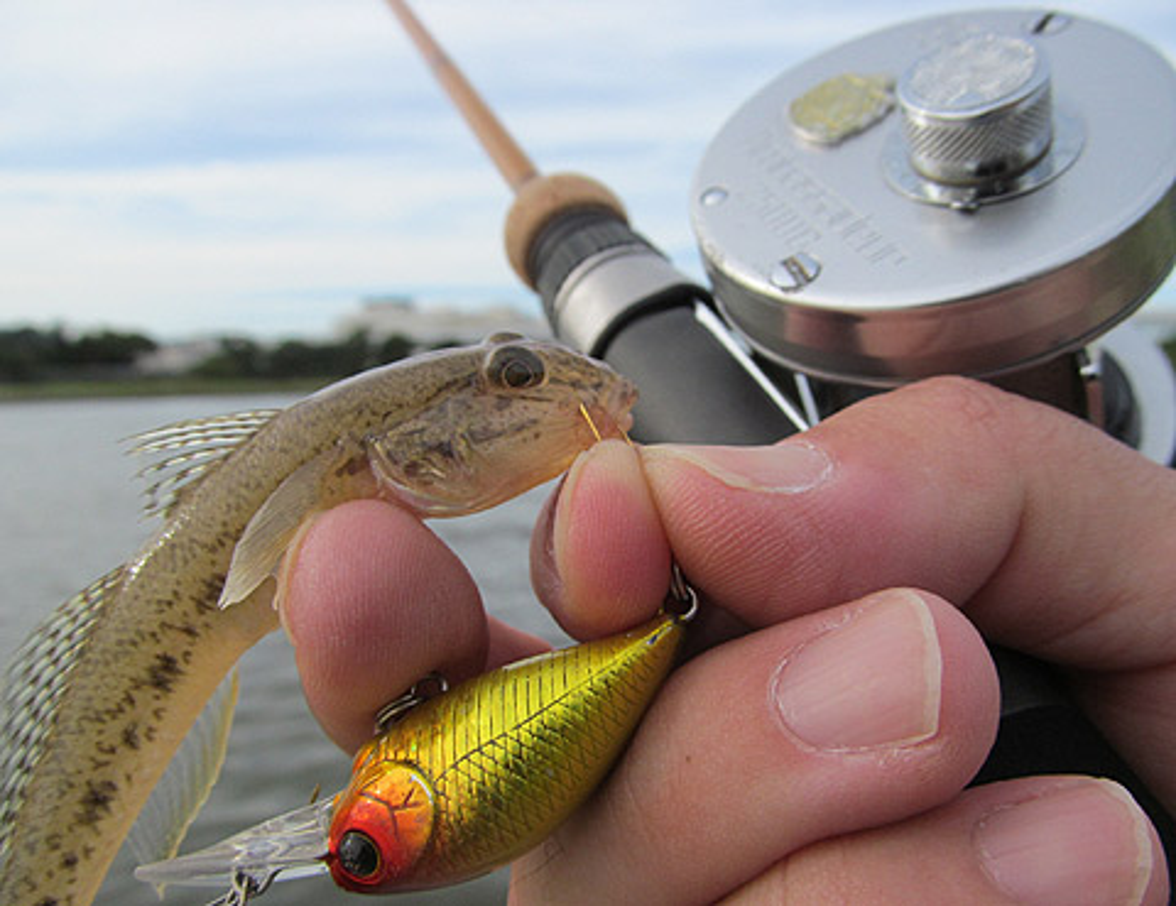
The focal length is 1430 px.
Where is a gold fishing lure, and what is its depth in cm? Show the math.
Location: (459, 777)
Opposite edges: (145, 880), (689, 615)
Span in pixels = √((689 − 145)² + (880 − 615)²) = 605 px
Real span ≈ 5.2 cm
Distance = focal length × real span ÷ span in pixels = 1430 × 5.2 ÷ 605 = 12.3 cm
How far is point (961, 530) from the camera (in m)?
0.135
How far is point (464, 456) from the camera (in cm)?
14.4
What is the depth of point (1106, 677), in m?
0.150
